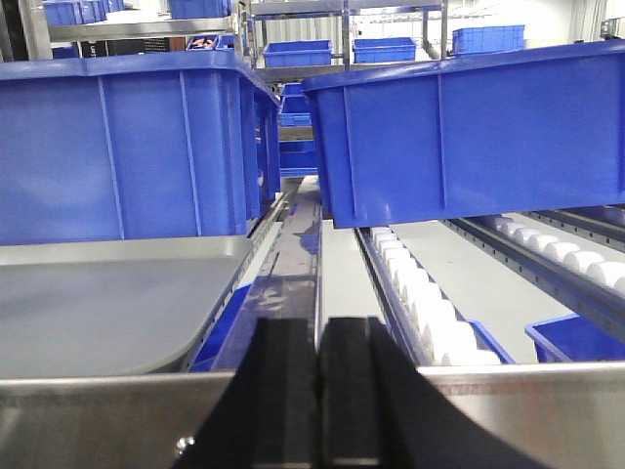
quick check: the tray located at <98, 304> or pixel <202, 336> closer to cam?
Pixel <202, 336>
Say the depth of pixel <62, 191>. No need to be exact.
42 cm
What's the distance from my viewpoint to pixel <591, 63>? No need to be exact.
51 cm
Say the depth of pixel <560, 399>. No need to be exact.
16 cm
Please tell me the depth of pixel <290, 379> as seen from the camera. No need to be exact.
8 cm
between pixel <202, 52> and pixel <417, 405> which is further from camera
Pixel <202, 52>
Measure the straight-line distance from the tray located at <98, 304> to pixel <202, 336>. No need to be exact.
9 cm
